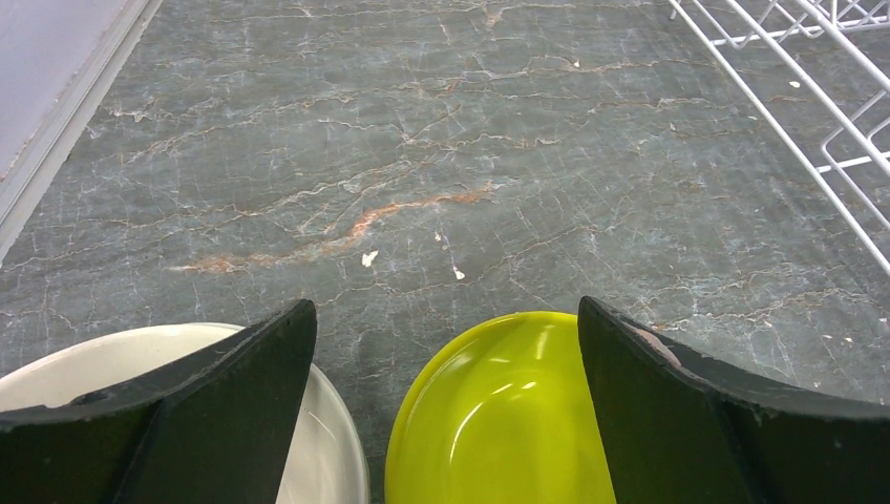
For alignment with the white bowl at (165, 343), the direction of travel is left.
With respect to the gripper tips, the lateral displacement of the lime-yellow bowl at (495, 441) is 2.0 cm to the right.
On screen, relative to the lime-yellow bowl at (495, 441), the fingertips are higher.
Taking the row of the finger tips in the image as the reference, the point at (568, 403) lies below it.
